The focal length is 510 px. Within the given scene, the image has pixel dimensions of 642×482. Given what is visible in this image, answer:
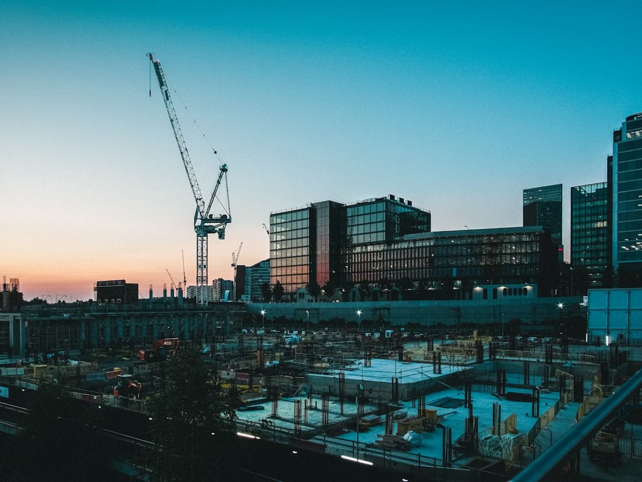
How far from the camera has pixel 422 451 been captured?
2202 centimetres

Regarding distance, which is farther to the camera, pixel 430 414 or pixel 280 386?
pixel 280 386

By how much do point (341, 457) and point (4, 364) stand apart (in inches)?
1654

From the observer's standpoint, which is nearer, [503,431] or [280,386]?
[503,431]

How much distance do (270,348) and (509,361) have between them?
25.1 metres

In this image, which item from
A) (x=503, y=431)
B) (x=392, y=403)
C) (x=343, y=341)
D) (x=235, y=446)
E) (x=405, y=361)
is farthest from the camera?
(x=343, y=341)

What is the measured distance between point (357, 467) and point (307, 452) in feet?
6.98

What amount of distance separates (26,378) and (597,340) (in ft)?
171

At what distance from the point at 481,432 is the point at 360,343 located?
39124mm

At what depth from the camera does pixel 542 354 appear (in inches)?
1972

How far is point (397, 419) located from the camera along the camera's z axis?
83.8 ft

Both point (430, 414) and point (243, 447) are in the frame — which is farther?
point (430, 414)

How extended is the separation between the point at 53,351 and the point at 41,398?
40404 millimetres

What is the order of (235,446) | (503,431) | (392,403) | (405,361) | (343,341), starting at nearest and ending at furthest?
(235,446) → (503,431) → (392,403) → (405,361) → (343,341)

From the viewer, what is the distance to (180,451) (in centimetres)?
1959

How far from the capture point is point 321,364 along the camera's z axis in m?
42.0

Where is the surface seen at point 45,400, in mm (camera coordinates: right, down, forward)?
(-13761, 7987, 24760)

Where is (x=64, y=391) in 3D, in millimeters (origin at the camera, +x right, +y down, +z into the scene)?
(-13132, 7711, 25417)

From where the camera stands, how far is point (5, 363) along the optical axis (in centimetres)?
4809

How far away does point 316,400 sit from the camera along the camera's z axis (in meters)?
31.5

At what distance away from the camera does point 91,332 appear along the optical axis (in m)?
68.0

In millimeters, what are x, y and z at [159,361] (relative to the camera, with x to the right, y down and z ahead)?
(-15774, 11730, 49147)

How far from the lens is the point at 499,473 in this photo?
736 inches
